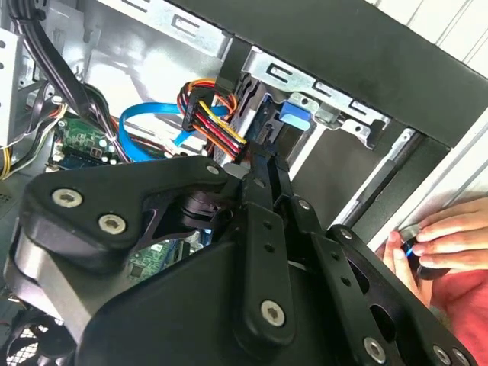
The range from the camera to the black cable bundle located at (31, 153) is 0.32 metres.
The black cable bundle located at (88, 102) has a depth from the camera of 0.21 metres.
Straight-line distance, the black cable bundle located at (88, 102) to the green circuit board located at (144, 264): 0.27 metres.
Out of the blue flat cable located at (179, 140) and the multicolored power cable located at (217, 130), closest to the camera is the multicolored power cable.
